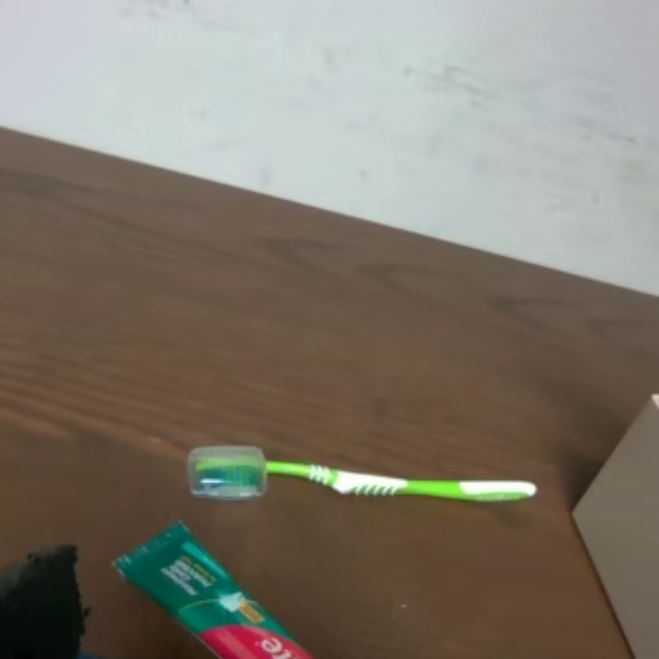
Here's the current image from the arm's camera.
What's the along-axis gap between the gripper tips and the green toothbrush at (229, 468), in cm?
About 17.8 centimeters.
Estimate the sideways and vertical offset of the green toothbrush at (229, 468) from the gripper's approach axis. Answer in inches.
Left: 2.7 inches, then down: 4.5 inches.
